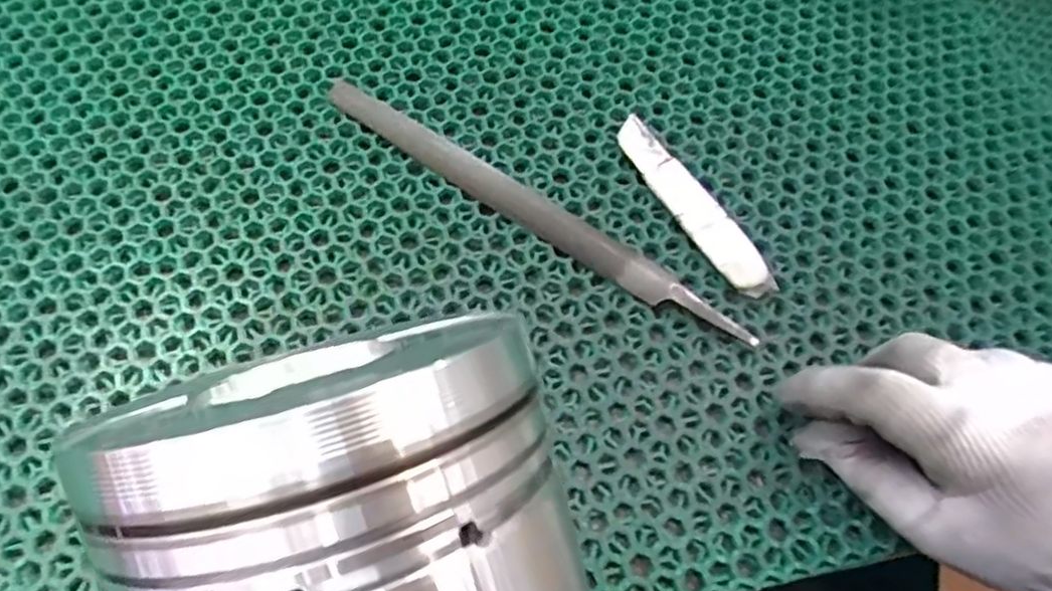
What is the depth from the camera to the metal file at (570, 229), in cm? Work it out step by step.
Edges: (331, 88), (754, 345)
True size across the view ≈ 24.3 cm
Size in pixels = √((754 − 331)² + (345 − 88)²) = 495 px
Focal length ≈ 690 px
Depth = focal length × true size ÷ size in pixels = 690 × 24.3 ÷ 495 = 33.9 cm
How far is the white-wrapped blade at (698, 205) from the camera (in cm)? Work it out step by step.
Edges: (622, 125), (769, 293)
True size across the view ≈ 11.0 cm
Size in pixels = √((769 − 622)² + (293 − 125)²) = 223 px
Depth = focal length × true size ÷ size in pixels = 690 × 11.0 ÷ 223 = 34.0 cm
